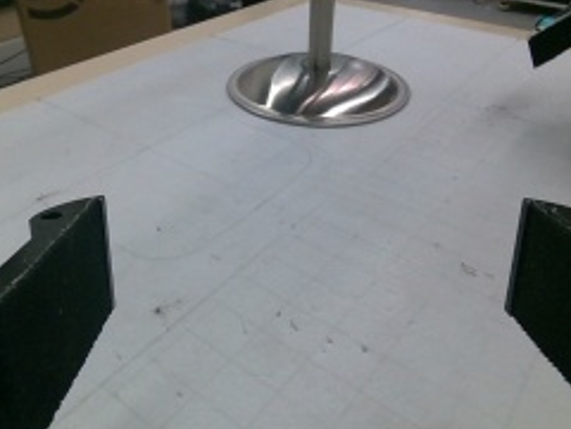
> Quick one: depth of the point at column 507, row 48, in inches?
20.2 in
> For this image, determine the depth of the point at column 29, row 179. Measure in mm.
302 mm
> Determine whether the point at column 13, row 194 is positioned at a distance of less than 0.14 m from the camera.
no
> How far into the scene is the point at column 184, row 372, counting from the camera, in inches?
7.8 in
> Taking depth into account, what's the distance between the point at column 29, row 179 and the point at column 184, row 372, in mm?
176 mm
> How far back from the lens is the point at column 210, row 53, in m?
0.486 m
